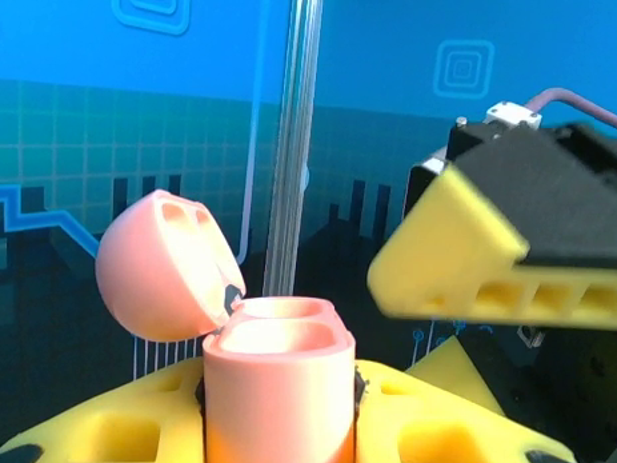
From the camera, how far is the surface at (296, 368), in m? approx. 0.063 m
I need to know which of the surface at (369, 420) and the surface at (121, 155) is farther from the camera. the surface at (121, 155)
Camera-to-surface at (613, 426) range, in m? approx. 0.176 m
What's the length of the vector from the surface at (296, 368) to the surface at (553, 264), in m? approx. 0.080 m
Depth to the surface at (553, 264), please. I need it in m. approx. 0.119 m
How far is it from the surface at (369, 420) over to the surface at (79, 440), in m? approx. 0.039 m
Estimate the distance between the camera and the surface at (339, 231). I need it in m. approx. 0.842 m
